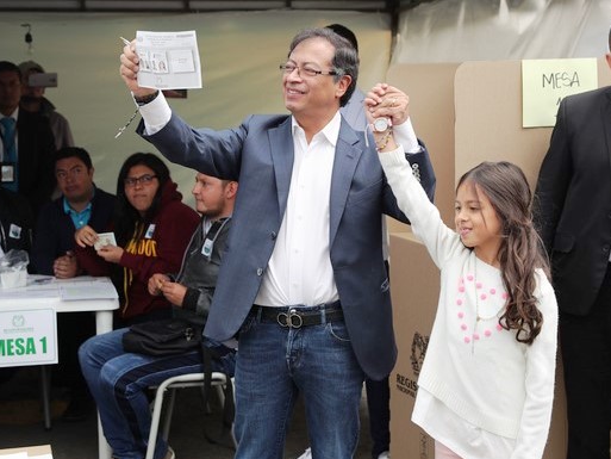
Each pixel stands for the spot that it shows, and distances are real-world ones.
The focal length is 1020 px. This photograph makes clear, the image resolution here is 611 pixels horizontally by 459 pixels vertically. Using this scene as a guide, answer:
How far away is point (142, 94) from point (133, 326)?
2.01 meters

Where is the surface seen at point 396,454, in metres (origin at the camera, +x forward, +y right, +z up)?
(4.03, 0.36, -0.89)

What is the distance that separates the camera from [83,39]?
21.4ft

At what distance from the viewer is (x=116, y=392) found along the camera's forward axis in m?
4.12

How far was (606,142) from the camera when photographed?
328 centimetres

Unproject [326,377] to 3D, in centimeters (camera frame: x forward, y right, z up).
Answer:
(277, 6, -40)

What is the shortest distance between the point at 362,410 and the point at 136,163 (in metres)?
1.72

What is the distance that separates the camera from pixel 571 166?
3.39m

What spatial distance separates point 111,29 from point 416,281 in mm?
3528

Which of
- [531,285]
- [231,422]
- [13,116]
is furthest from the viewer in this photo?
[13,116]

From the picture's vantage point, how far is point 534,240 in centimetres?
274

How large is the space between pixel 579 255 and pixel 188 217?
1996mm

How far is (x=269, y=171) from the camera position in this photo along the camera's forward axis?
2.78m

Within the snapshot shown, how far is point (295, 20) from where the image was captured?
654cm

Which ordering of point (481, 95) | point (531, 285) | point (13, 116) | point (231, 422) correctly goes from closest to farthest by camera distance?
point (531, 285) < point (481, 95) < point (231, 422) < point (13, 116)

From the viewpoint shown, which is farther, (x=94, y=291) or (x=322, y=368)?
(x=94, y=291)

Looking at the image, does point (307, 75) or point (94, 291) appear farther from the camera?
point (94, 291)

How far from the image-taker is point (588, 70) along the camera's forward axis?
11.7ft

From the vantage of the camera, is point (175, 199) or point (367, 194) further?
point (175, 199)

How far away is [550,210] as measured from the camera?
340cm

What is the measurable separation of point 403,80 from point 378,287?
127cm

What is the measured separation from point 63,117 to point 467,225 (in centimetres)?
445

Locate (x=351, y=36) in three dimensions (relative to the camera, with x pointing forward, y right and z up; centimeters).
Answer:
(422, 19, 80)
